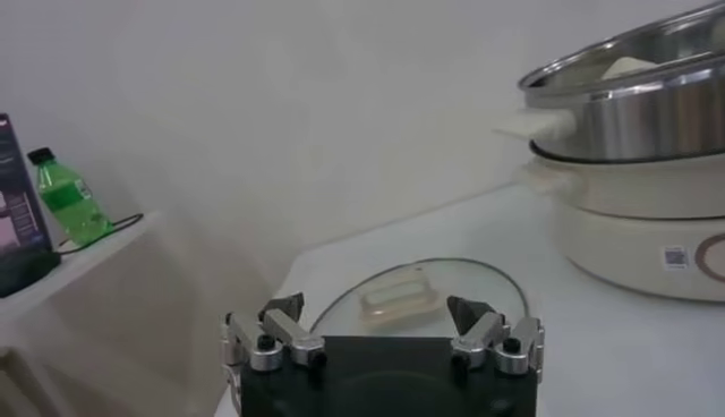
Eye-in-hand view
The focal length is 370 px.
> real length of the green bottle at (64, 192)?
Roughly 167 mm
> Out of the green bottle at (64, 192) and the handle at (532, 124), which is closer in?
The handle
